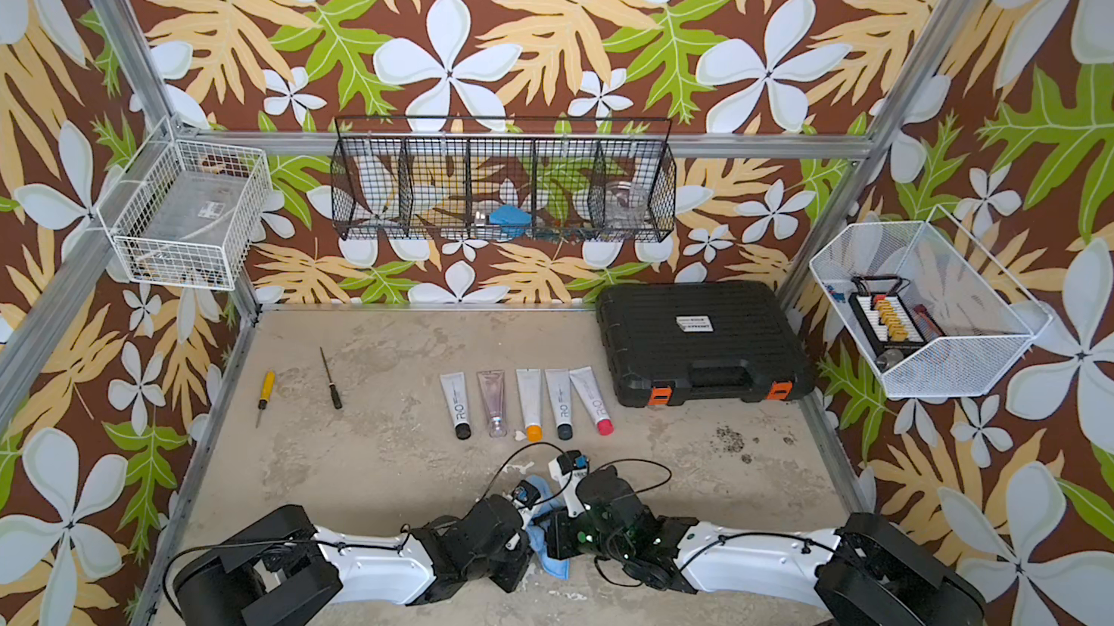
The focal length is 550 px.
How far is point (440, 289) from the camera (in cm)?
124.6
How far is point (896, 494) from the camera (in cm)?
92.0
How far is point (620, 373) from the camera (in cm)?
104.3
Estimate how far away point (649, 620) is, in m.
0.830
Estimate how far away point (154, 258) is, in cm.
78.0
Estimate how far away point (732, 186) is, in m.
1.031
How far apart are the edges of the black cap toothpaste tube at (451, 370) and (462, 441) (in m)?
0.162
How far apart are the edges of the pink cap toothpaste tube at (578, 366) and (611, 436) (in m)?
0.162
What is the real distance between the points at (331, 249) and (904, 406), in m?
1.081
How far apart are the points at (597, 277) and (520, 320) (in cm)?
19.3
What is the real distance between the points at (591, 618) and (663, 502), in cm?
23.6
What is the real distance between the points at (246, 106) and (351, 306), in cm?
47.3
